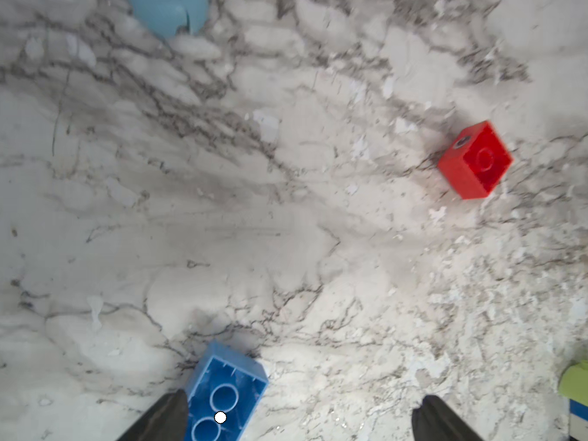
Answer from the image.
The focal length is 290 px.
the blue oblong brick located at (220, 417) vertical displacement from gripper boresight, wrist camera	Down: 5 cm.
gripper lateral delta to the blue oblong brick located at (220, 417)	Left: 4 cm.
